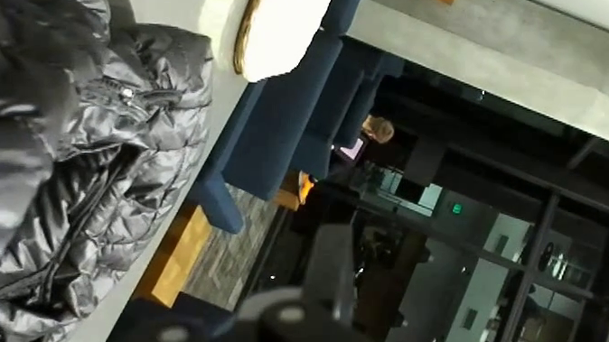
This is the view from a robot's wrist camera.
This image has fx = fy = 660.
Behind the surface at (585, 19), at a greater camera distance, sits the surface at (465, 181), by 2.06 metres.
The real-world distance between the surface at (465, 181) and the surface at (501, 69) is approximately 2.11 metres.
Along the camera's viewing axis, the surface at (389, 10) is 5.57 metres out.
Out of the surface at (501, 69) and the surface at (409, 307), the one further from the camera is the surface at (409, 307).
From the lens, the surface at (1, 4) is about 0.31 metres away.
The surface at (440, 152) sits 6.98 metres from the camera.
